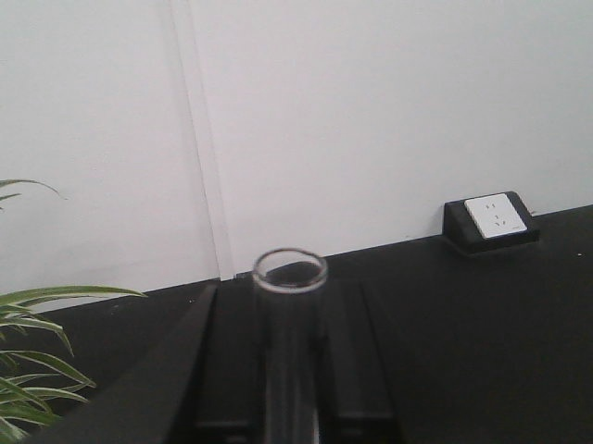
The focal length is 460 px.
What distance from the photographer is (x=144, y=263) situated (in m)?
0.795

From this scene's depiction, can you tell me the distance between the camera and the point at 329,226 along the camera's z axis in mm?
849

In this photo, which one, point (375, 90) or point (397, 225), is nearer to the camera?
point (375, 90)

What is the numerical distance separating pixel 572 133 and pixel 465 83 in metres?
0.264

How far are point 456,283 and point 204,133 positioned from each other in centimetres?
47.7

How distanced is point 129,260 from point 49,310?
0.161m

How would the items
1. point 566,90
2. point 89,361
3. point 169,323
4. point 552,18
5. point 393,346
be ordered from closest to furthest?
point 393,346, point 89,361, point 169,323, point 552,18, point 566,90

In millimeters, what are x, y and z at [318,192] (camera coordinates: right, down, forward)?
(57, -18, 818)

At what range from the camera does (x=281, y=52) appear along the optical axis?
0.715 meters

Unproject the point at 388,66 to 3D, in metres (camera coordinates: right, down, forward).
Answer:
(0.169, -0.227, 0.761)

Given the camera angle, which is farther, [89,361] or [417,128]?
[417,128]

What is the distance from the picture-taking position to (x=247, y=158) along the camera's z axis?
2.514ft

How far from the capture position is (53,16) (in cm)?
63.0

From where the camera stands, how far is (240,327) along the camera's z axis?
9.7 cm

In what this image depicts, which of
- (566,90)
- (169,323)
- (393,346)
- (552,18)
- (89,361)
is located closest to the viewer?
(393,346)

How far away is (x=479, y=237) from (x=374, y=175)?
22.0 centimetres

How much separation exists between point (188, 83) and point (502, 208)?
2.009ft

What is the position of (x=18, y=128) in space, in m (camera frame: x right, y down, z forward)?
(-0.392, -0.109, 0.671)

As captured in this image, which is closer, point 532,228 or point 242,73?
point 242,73

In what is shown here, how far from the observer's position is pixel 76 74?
26.08 inches

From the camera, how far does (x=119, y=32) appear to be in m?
0.656

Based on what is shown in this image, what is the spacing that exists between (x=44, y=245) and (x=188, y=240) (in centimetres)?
22.8

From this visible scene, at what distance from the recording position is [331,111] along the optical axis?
0.768 meters
